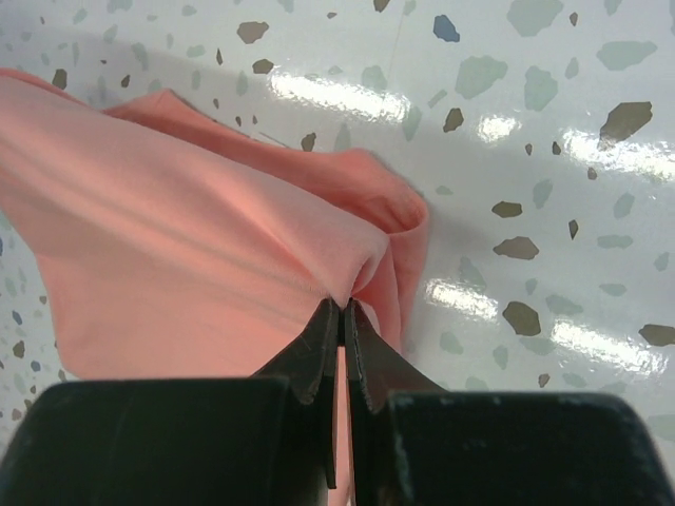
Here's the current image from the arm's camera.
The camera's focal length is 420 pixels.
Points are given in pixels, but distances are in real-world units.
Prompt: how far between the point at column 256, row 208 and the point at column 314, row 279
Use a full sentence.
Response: The real-world distance between the point at column 256, row 208 and the point at column 314, row 279 is approximately 3.4 cm.

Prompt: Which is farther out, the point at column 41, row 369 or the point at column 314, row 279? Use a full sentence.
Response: Comparing the point at column 41, row 369 with the point at column 314, row 279, the object at greater depth is the point at column 41, row 369.

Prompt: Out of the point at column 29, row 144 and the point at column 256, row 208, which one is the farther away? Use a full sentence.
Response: Of the pair the point at column 29, row 144 and the point at column 256, row 208, the one farther out is the point at column 29, row 144.

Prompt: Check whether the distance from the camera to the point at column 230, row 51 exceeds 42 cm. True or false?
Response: False.

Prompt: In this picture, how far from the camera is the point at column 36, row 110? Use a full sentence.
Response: The point at column 36, row 110 appears at a camera distance of 18.9 cm.

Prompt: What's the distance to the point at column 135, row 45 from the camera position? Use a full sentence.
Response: Measured from the camera, the point at column 135, row 45 is 27.1 cm away.

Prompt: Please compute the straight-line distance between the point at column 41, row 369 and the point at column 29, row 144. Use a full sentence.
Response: The actual distance between the point at column 41, row 369 and the point at column 29, row 144 is close to 31.7 cm.

